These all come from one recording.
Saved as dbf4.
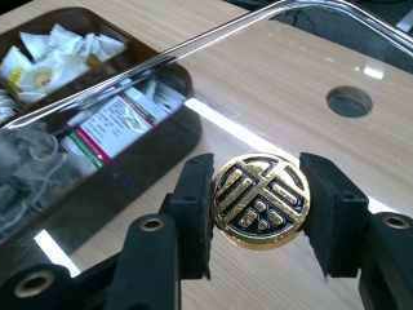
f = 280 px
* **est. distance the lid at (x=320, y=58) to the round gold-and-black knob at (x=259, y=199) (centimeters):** 32.0
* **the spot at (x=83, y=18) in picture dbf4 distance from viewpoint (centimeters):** 36.1
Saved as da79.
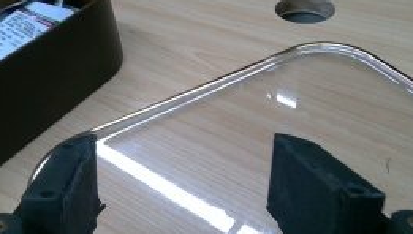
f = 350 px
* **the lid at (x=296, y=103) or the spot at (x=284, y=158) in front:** spot at (x=284, y=158)
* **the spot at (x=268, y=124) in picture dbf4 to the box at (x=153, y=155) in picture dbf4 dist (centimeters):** 12.7
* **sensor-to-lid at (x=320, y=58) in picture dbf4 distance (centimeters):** 34.6
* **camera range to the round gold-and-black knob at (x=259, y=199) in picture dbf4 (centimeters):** 8.7
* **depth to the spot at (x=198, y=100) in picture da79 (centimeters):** 25.0
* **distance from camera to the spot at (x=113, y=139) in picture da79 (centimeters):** 22.5
